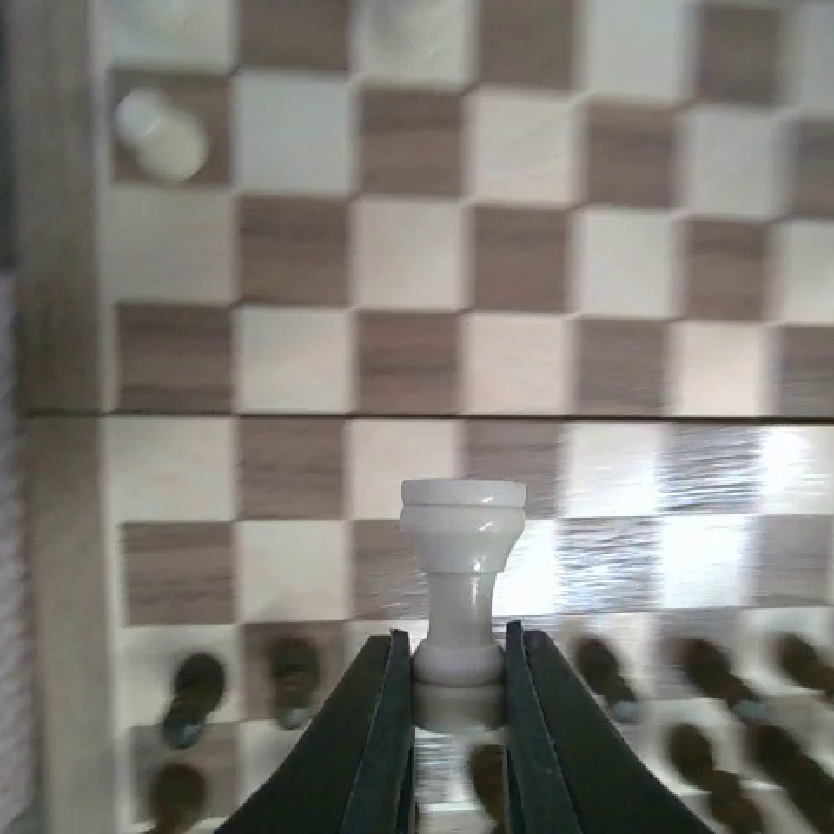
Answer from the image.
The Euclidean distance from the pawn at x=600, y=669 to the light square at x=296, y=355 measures 4.9 inches.
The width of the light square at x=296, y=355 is 1.2 inches.
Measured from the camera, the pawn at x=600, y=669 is 7.7 inches away.
